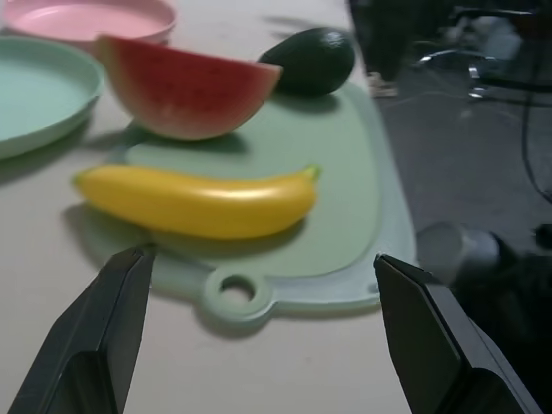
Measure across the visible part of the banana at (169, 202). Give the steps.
Real size: about 13.0 cm
Endpoints: (88, 202), (314, 203)
Size in pixels = sqrt((314 - 88)^2 + (203 - 202)^2) = 226 px
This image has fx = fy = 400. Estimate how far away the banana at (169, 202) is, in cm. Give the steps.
Depth = focal length * real size / size in pixels = 400 * 13.0 / 226 = 23.0 cm
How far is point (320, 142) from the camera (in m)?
0.317
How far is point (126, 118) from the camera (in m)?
0.335
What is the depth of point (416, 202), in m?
1.501
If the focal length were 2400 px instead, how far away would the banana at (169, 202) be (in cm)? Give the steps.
Depth = focal length * real size / size in pixels = 2400 * 13.0 / 226 = 138.1 cm
